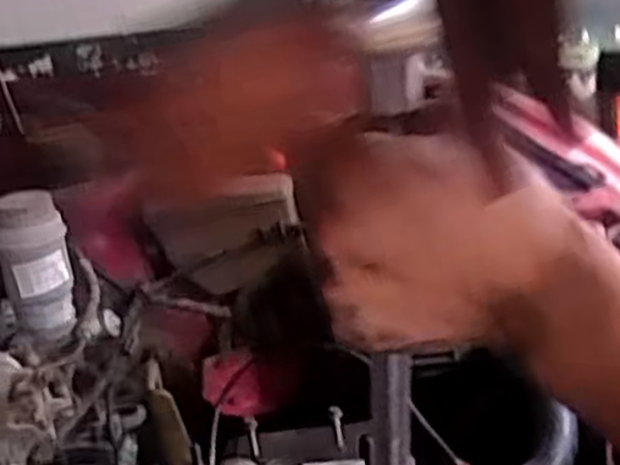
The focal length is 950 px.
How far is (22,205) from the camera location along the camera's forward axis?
800 mm

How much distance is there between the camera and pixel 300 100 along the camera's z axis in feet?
3.979

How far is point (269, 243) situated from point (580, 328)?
0.674 metres

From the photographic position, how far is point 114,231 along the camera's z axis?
3.233ft

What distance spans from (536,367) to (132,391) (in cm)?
68.9

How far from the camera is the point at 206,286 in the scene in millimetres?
959

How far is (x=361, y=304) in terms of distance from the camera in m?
0.341

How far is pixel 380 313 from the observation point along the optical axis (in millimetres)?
342

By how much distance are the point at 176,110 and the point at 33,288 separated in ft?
1.288

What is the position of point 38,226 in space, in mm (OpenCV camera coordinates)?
(-227, -4, 804)

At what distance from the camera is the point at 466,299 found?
328mm

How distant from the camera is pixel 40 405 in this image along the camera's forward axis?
0.649 metres

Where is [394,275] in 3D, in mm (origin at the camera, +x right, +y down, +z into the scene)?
(30, 15, 330)

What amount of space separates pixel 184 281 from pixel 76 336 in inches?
5.78

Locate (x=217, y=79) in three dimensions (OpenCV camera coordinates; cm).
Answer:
(-11.1, -18.5, 116.7)

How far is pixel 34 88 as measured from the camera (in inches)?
43.70
